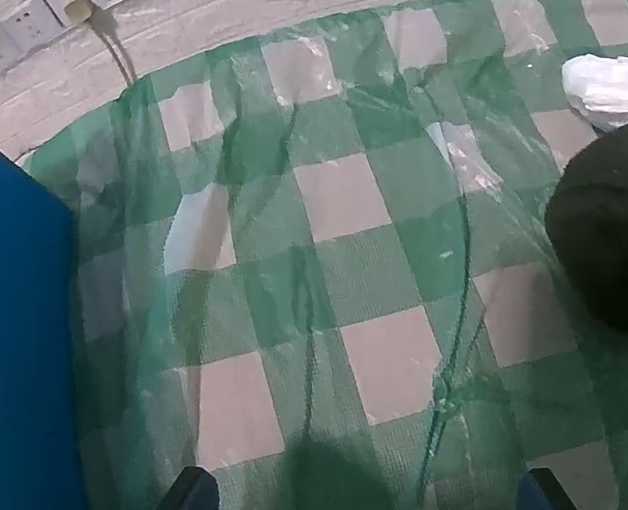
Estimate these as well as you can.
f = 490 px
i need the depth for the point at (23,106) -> The camera is separated from the point at (23,106) by 70.3 cm.
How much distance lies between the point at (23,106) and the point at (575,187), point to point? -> The real-world distance between the point at (23,106) and the point at (575,187) is approximately 84.7 cm.
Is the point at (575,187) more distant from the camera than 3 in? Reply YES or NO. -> YES
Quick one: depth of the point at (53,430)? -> The depth of the point at (53,430) is 14.5 cm.
